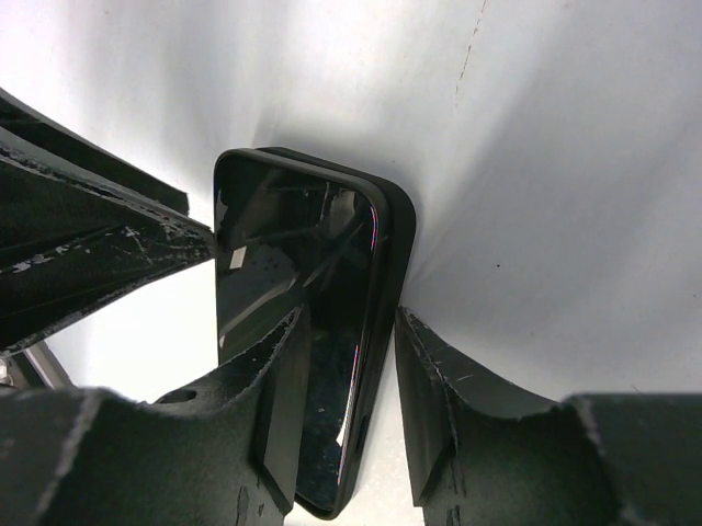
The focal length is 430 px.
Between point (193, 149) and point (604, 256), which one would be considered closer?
point (604, 256)

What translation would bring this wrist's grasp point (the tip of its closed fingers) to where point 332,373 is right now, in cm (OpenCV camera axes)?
(-0.7, 2.2, 0.7)

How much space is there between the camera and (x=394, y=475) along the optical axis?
171mm

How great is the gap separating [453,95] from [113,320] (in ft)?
0.880

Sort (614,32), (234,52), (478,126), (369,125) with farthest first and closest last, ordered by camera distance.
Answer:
1. (234,52)
2. (369,125)
3. (478,126)
4. (614,32)

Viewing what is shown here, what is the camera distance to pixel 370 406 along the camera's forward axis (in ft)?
0.540

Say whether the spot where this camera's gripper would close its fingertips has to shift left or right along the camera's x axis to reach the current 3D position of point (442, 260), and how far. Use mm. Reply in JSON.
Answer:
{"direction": "right", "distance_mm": 29}

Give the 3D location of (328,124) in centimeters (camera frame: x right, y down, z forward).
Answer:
(-1.0, -5.0, 15.3)

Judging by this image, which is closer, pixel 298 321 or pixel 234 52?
pixel 298 321

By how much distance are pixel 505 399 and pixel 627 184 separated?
68mm

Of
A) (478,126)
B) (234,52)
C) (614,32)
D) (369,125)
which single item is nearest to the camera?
(614,32)

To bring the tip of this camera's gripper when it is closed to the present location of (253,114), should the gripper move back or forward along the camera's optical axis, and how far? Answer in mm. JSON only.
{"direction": "forward", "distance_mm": 23}

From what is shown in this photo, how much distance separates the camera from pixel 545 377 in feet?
0.417

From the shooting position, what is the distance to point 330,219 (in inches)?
5.46

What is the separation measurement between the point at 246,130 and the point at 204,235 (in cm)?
4.8

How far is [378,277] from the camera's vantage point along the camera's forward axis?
5.39 inches

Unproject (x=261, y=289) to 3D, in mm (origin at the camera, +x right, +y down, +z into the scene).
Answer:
(-37, 9, 167)

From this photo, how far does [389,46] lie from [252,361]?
103mm

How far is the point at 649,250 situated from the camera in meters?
0.105

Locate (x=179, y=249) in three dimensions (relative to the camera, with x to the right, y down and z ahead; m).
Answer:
(-0.064, -0.006, 0.154)

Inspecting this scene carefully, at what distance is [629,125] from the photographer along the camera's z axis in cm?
10.2

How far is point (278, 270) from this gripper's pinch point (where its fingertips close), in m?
0.033

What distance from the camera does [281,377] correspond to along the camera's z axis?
93 millimetres

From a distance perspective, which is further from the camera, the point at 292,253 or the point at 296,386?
the point at 292,253

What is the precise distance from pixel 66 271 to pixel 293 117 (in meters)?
0.093

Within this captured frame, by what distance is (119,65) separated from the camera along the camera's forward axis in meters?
0.219

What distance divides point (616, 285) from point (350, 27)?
112mm
